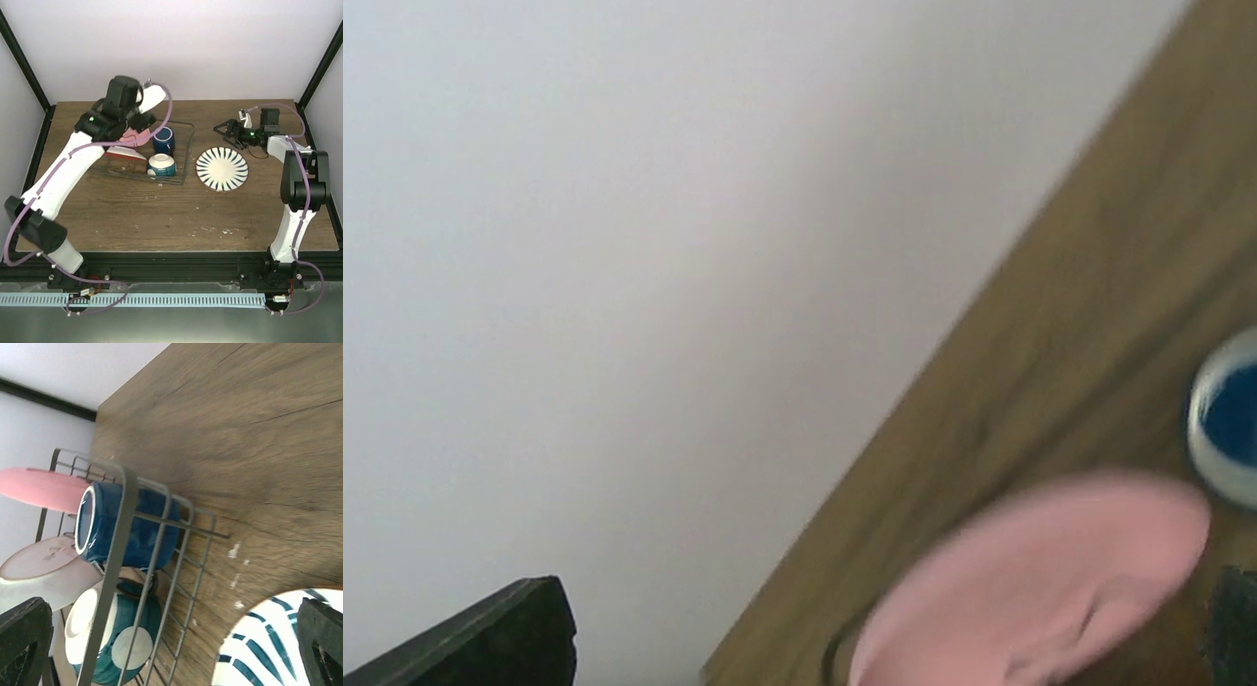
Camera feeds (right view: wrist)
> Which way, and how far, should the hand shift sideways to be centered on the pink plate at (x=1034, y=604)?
right: 8.0 cm
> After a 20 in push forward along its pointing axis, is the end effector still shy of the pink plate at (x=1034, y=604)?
no
